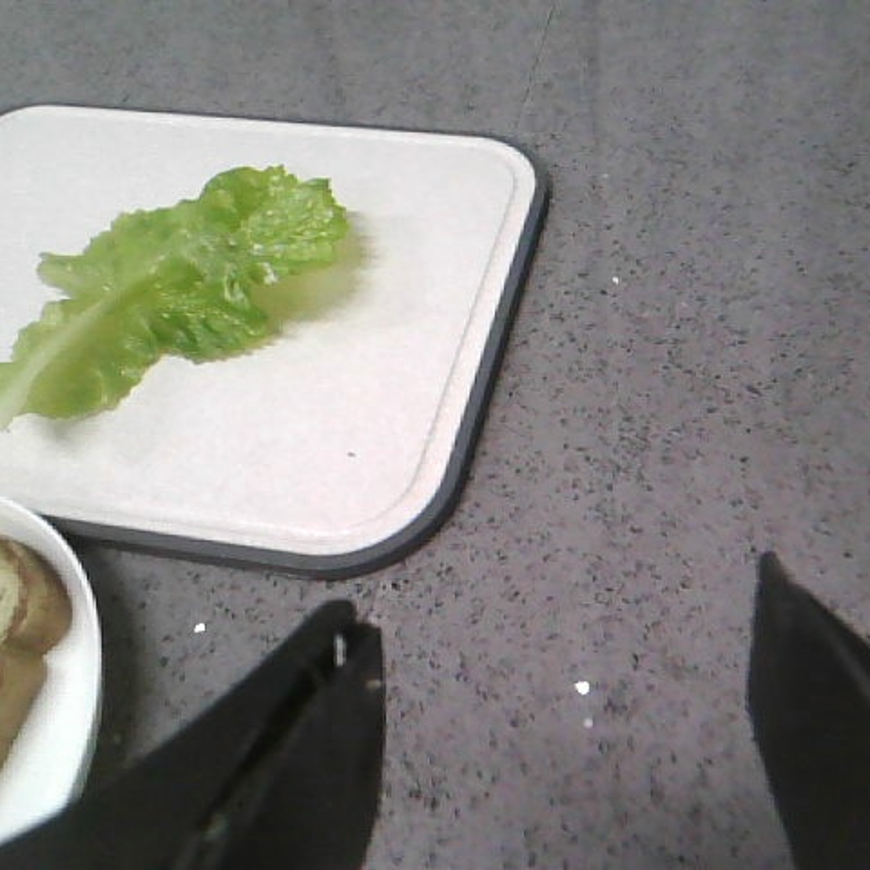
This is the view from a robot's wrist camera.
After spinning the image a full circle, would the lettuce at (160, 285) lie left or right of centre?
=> Left.
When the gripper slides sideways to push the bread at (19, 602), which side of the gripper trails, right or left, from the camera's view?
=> Right.
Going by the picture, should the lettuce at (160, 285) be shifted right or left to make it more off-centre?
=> Left.
